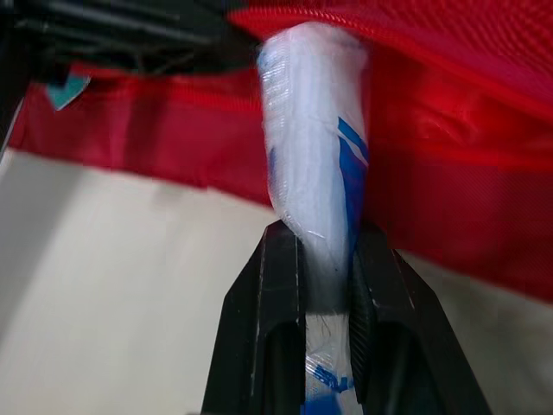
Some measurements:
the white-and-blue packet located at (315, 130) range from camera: 0.077 meters.
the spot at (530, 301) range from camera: 0.092 meters.
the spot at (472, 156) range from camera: 0.101 meters.
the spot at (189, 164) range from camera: 0.153 meters.
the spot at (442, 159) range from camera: 0.104 meters.
